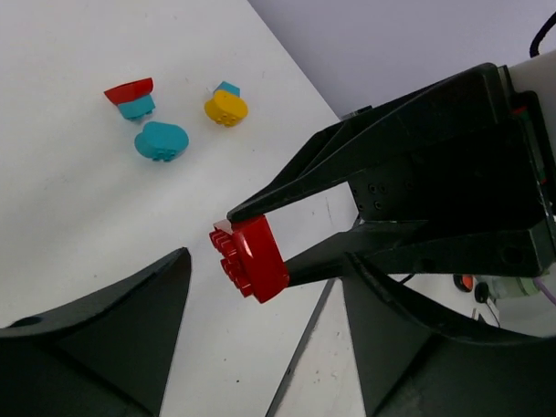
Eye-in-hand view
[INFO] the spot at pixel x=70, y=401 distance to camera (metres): 0.07
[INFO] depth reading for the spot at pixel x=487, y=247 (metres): 0.14
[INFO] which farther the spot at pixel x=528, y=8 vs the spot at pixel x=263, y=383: spot at pixel x=528, y=8
